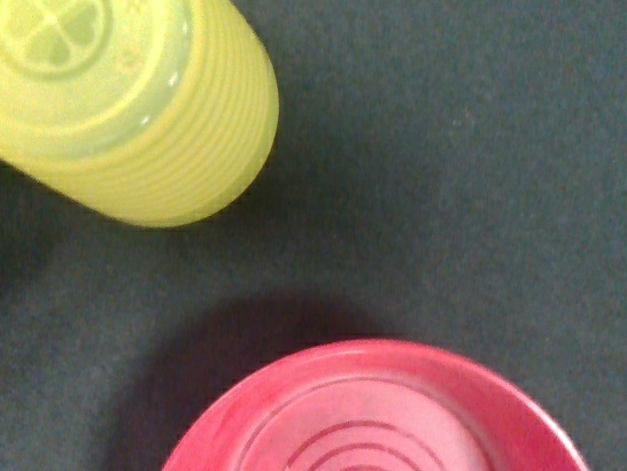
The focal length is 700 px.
How much farther from the camera is pixel (323, 439) than pixel (7, 60)?
Answer: Approx. 7.4 centimetres.
What's the camera depth reading for pixel (581, 76)?
Answer: Approx. 21.8 centimetres.
From the camera's point of view, how much farther is pixel (51, 296) than pixel (139, 43)?
Answer: Approx. 8.2 centimetres.
